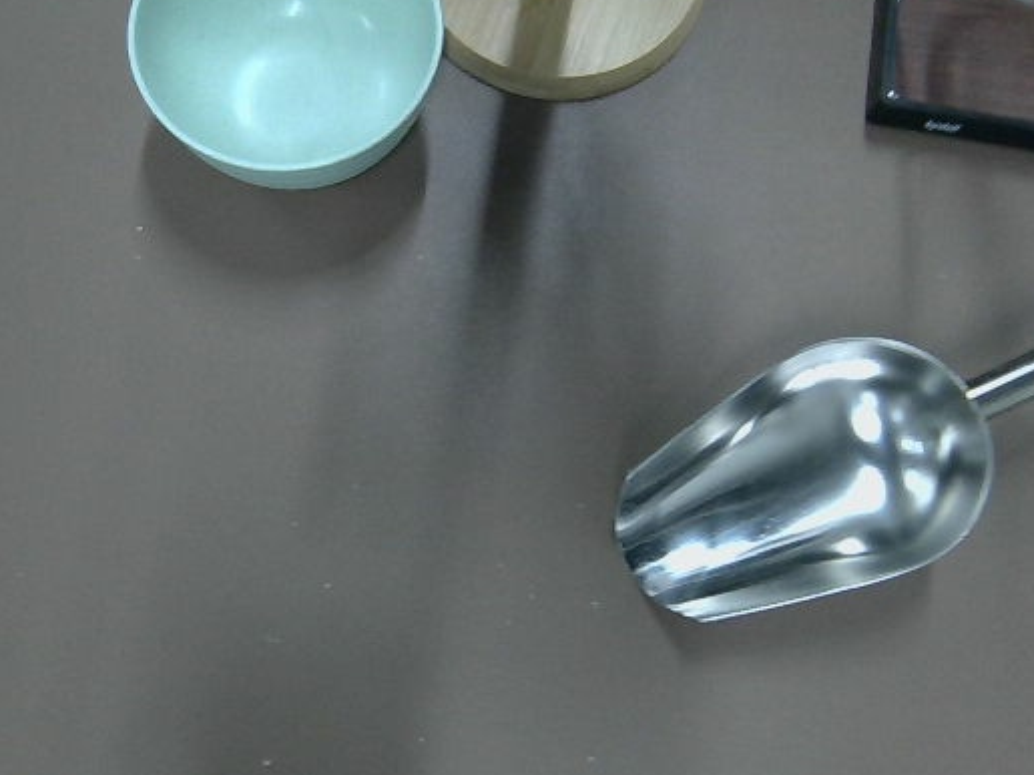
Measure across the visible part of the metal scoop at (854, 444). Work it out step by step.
Real size: about 9.7 cm
Edges: (828, 342), (889, 577)
Size in the image = sqrt((889 - 828)^2 + (577 - 342)^2) = 243 px
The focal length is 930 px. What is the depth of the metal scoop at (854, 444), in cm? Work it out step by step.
Depth = focal length * real size / size in the image = 930 * 9.7 / 243 = 37.1 cm
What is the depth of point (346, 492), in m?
0.407
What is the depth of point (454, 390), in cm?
41.7
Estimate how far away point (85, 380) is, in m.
0.420
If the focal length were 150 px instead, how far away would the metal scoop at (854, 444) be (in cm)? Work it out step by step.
Depth = focal length * real size / size in the image = 150 * 9.7 / 243 = 6.0 cm
